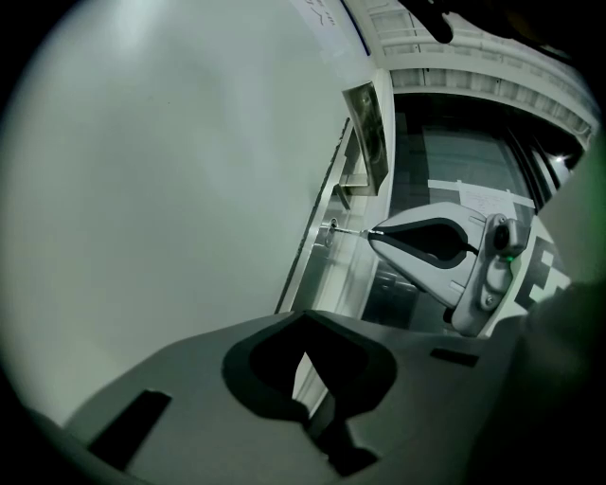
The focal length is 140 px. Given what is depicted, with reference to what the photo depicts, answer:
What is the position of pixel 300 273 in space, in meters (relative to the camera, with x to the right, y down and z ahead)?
(-0.003, 0.034, 0.150)

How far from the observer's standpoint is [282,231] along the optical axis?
0.133 m

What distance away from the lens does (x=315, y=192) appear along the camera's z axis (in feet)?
0.539

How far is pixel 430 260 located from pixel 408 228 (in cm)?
3.6

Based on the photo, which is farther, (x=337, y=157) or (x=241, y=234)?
(x=337, y=157)

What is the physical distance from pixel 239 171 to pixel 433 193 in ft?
2.658

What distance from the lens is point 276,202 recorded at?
12.1cm

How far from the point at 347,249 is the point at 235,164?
18.5 centimetres

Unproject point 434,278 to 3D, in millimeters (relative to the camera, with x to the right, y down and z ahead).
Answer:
(114, 32, 97)

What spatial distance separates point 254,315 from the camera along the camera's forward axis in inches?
4.79

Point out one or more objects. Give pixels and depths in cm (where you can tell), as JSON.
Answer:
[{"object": "thin metal key", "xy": [350, 231]}, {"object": "keyhole", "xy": [330, 227], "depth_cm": 17.9}]

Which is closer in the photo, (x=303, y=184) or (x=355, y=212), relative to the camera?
(x=303, y=184)

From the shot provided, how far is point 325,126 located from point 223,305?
226 millimetres

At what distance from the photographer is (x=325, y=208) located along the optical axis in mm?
164

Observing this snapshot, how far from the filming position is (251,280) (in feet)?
0.375

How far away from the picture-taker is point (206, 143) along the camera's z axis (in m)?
0.066

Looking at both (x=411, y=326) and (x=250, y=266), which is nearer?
(x=250, y=266)

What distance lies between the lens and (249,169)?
0.094 m
